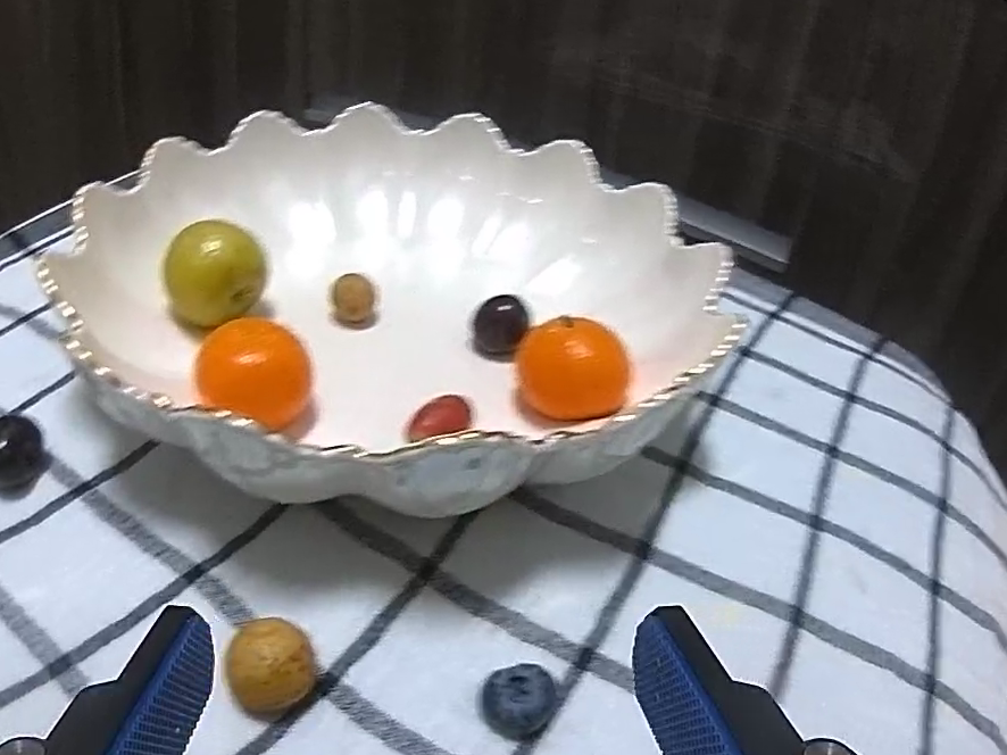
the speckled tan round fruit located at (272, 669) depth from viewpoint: 17.5 centimeters.
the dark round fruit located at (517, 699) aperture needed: 2.2 centimeters.
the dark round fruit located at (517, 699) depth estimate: 18.0 centimeters.
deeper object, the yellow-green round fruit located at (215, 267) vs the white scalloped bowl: The white scalloped bowl.
